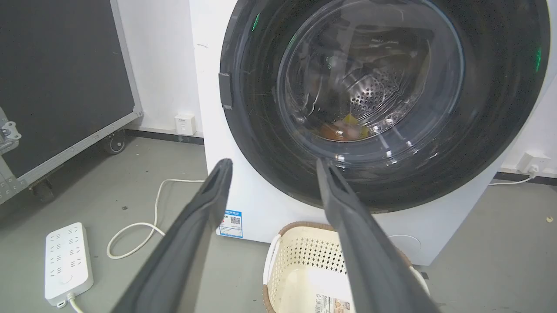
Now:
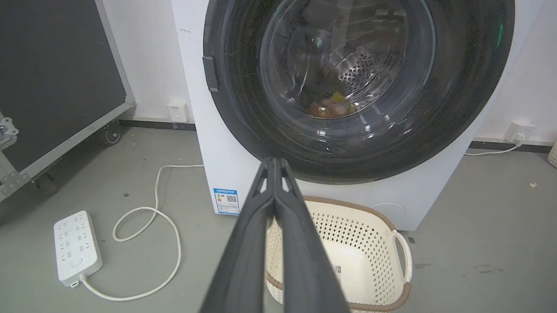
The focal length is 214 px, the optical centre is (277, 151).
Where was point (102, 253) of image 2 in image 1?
[94, 271]
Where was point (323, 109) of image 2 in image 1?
[340, 133]
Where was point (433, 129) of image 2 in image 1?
[457, 160]
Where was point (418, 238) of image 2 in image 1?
[432, 273]
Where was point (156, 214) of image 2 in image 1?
[153, 231]
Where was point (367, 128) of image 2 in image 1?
[388, 153]
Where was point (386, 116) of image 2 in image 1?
[408, 142]
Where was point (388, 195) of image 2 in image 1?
[403, 226]
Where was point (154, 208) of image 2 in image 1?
[153, 224]
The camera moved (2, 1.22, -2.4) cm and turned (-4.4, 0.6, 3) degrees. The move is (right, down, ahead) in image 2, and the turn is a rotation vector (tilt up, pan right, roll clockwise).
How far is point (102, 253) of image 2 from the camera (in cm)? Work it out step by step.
Match in image 1: (94, 271)
Lens distortion: too large to triangulate
Depth ≈ 58.4 cm
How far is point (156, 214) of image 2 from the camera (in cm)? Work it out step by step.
Match in image 1: (153, 231)
Lens distortion: small
Corrected for the turn = (153, 231) rotated by (4.4, -0.6, -3) degrees = (157, 219)
Disparity in y = 219 - 214 = 5 px, too small to triangulate
Depth ≈ 69.6 cm
